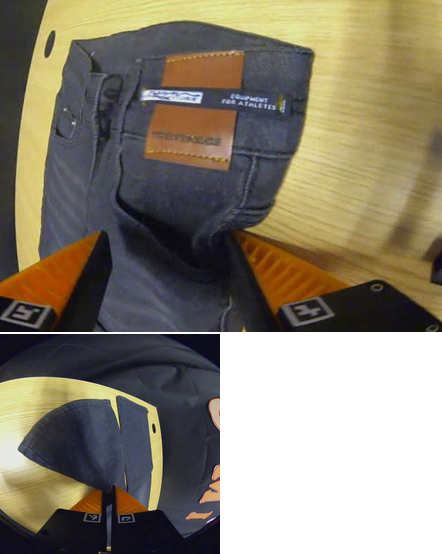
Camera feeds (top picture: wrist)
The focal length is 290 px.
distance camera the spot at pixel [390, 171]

9.8 centimeters

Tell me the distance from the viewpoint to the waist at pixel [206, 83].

14.0 centimeters

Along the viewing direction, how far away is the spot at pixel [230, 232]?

14.3 centimeters

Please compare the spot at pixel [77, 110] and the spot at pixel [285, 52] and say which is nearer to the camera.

the spot at pixel [285, 52]

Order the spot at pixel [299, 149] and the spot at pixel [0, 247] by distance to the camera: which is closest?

the spot at pixel [299, 149]

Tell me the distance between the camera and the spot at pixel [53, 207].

32.0 centimeters

